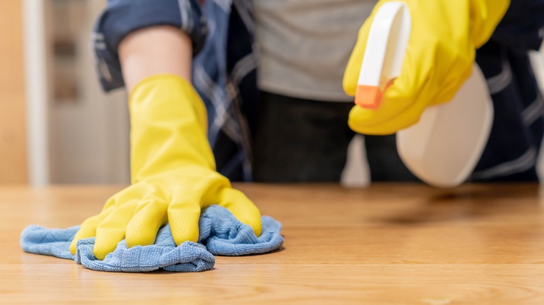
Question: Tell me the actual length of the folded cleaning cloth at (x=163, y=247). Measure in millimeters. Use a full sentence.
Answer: The true length of the folded cleaning cloth at (x=163, y=247), not its pixel size, is 257mm.

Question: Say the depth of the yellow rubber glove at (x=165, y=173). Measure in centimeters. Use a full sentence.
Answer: From where the picture was taken, the yellow rubber glove at (x=165, y=173) is about 107.2cm away.

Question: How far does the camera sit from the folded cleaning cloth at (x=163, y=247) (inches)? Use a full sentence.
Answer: The estimated depth of the folded cleaning cloth at (x=163, y=247) from the camera is 36.4in.

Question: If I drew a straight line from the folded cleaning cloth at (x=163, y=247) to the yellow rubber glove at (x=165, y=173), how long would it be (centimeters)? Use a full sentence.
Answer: A string stretched from the folded cleaning cloth at (x=163, y=247) to the yellow rubber glove at (x=165, y=173) would measure 16.2cm.

